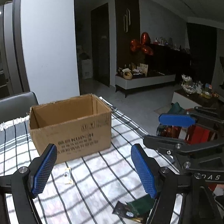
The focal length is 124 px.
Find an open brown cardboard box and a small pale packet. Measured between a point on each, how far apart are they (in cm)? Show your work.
Open brown cardboard box: pixel (71, 137), depth ≈ 33.3 cm
Small pale packet: pixel (68, 176), depth ≈ 32.4 cm
Difference in the image plane ≈ 11.6 cm
Depth difference = 33.3 − 32.4 = 0.9 cm
Straight-line distance = √(difference in the image plane² + depth difference²) = √(11.6² + 0.9²) = 11.6 cm
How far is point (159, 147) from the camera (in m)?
0.121
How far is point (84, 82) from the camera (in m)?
3.352
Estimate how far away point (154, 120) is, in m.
1.781
